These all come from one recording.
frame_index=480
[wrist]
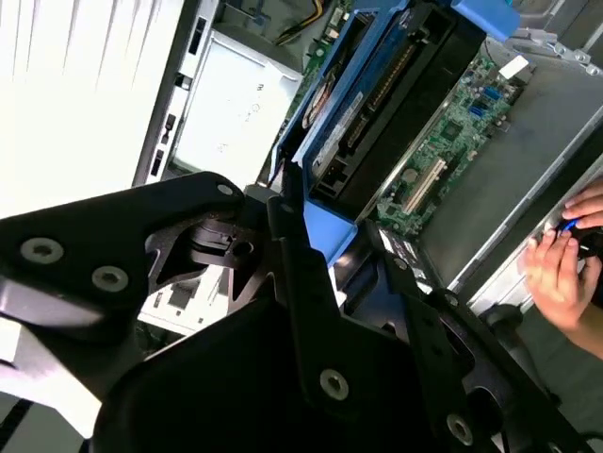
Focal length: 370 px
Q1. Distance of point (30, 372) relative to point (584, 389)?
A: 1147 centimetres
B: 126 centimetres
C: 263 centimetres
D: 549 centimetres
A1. C

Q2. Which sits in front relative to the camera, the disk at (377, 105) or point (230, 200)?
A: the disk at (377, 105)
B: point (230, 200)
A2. B

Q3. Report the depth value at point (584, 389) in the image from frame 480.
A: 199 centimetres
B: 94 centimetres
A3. A

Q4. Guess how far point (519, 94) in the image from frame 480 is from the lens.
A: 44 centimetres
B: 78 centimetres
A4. A

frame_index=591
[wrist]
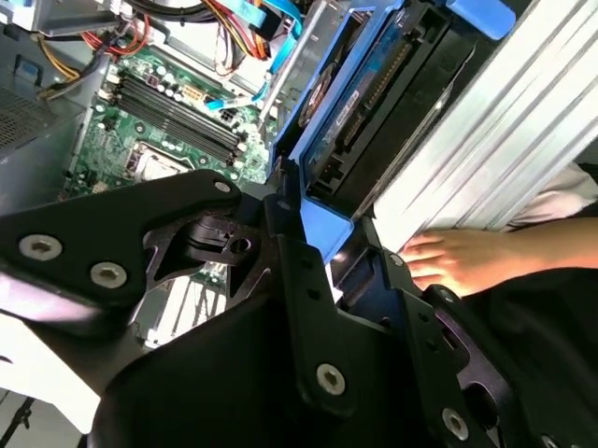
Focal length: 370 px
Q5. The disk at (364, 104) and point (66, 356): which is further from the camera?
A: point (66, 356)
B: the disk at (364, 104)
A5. B

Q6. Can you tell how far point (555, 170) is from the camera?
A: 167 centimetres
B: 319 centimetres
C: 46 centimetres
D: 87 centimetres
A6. C

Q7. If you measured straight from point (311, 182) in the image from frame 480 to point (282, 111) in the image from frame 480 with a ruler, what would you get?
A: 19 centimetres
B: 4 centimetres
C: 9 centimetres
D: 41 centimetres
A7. A

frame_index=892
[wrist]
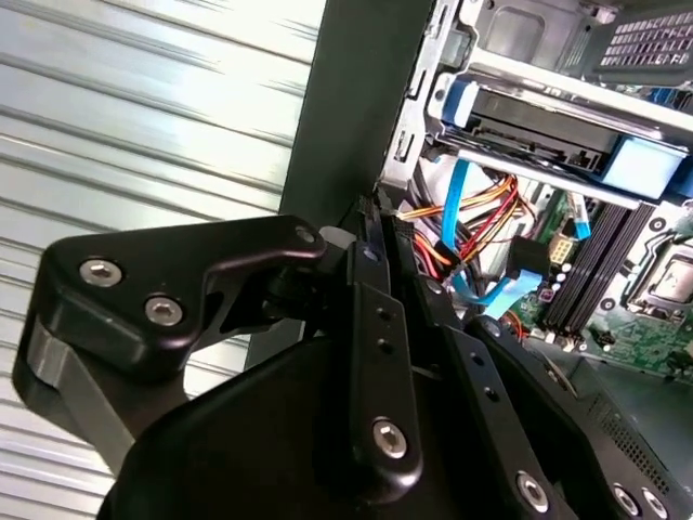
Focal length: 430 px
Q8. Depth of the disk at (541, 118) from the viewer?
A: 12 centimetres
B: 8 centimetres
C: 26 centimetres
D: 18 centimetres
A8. D

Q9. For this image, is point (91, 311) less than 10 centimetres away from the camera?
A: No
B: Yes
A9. B

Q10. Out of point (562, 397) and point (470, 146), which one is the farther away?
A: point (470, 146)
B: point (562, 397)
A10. A

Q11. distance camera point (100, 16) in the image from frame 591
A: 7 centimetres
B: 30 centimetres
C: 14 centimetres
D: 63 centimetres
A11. B

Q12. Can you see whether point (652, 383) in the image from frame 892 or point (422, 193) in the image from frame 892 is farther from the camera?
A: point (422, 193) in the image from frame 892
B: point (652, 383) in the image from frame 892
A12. B

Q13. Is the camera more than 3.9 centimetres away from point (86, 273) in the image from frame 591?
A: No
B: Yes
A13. B

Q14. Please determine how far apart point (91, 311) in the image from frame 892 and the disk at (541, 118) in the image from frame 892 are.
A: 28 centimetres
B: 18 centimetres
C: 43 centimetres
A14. B

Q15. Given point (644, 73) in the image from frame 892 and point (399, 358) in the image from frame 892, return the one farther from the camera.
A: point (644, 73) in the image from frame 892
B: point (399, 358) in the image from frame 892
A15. A

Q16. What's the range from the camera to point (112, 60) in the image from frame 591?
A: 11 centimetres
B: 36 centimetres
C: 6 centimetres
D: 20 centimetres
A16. B

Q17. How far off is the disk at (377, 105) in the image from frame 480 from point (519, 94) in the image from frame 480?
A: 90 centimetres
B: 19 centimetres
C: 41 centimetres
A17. C

